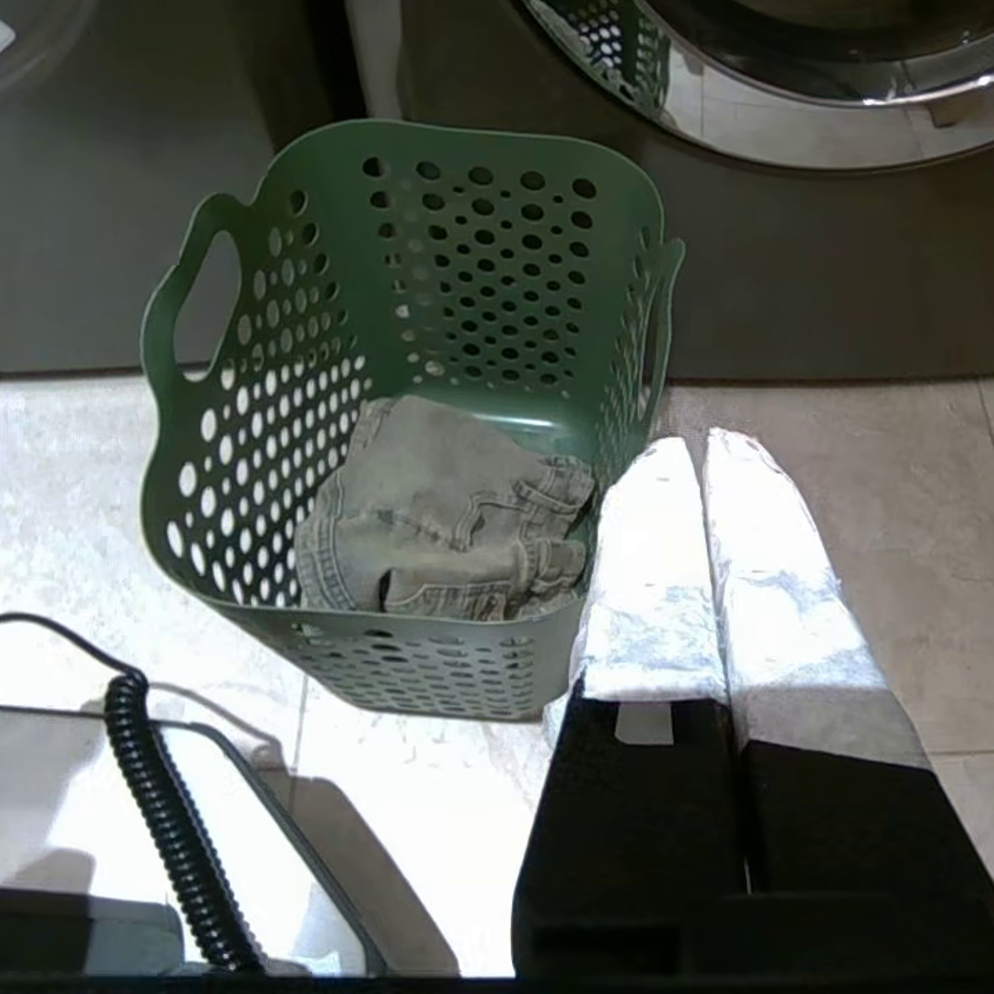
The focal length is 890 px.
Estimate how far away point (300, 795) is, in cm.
69.7
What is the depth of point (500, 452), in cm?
77.8
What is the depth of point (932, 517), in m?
0.865
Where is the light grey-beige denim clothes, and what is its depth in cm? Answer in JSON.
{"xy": [442, 533], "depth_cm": 68.5}
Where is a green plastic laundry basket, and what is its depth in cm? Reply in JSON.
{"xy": [289, 414], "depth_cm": 65.6}
